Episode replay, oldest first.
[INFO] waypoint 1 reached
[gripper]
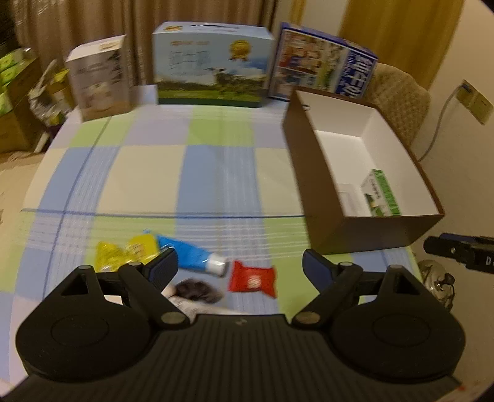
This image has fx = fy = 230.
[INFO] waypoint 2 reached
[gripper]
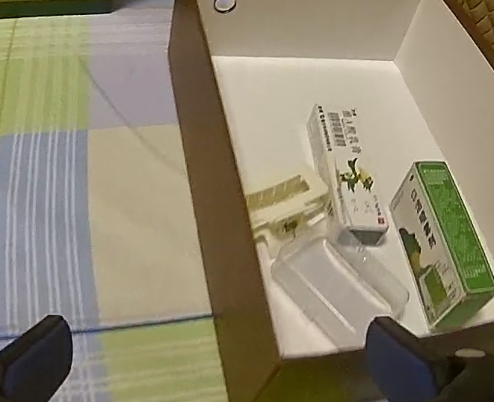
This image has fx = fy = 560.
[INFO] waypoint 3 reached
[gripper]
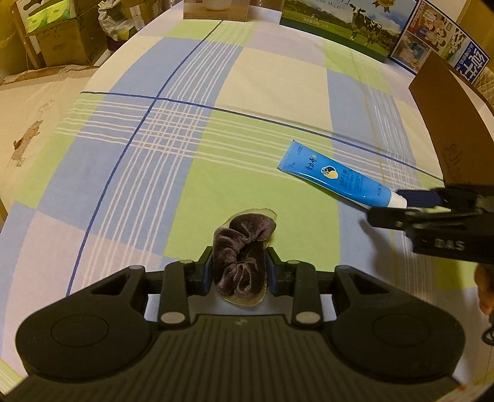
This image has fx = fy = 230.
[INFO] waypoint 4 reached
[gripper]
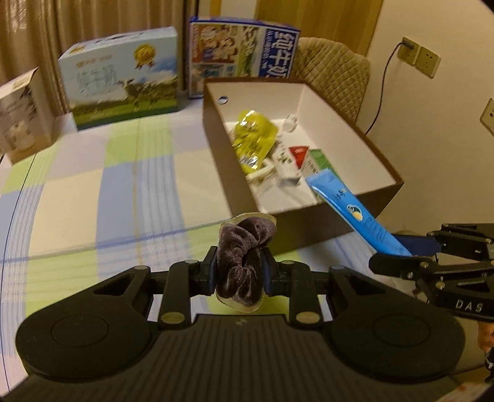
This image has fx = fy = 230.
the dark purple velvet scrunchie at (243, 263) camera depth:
13.1 cm
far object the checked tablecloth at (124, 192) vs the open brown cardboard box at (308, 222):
the checked tablecloth
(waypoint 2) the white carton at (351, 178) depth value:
42.5 cm
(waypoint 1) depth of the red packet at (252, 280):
29.9 cm
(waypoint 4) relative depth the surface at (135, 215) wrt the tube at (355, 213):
15.7 cm
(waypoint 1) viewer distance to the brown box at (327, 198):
31.1 cm
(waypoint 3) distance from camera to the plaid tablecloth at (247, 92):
27.1 cm
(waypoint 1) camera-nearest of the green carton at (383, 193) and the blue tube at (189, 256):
the blue tube
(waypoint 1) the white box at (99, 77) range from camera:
40.2 cm
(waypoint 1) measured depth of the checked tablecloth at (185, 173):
42.2 cm
